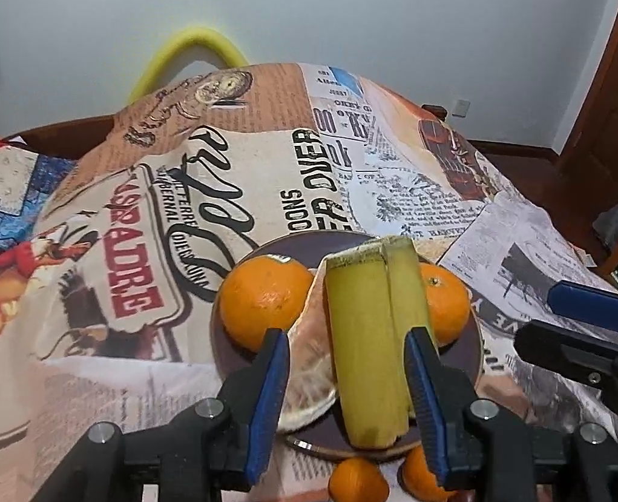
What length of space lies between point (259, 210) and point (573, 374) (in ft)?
1.055

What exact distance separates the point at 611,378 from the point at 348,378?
0.127 meters

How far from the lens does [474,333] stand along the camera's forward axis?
0.255m

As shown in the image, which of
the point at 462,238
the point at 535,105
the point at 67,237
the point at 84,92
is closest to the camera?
the point at 67,237

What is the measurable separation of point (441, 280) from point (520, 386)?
10.4cm

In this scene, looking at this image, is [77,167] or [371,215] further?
[77,167]

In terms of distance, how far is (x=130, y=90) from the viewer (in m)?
1.223

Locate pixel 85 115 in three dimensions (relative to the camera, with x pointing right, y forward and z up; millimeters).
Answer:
(-909, 1222, 526)

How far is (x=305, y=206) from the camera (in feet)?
1.258

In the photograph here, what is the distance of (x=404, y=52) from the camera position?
139.1cm

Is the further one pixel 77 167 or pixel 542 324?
pixel 77 167

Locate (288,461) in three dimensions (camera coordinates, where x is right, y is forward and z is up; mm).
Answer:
(-15, 190, -120)

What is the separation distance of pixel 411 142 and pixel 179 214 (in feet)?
1.253

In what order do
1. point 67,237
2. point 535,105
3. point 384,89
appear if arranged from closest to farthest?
point 67,237 < point 384,89 < point 535,105

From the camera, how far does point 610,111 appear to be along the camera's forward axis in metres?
1.477

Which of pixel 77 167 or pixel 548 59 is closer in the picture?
pixel 77 167

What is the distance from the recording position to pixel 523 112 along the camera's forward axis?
1761 mm

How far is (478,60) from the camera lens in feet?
4.837

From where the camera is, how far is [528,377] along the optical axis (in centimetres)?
23.7

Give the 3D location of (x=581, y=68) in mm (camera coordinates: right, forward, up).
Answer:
(1597, 1579, 1099)

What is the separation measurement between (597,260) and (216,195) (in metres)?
1.688

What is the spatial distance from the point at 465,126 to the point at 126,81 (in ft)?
5.324

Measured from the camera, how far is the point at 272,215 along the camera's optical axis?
373mm
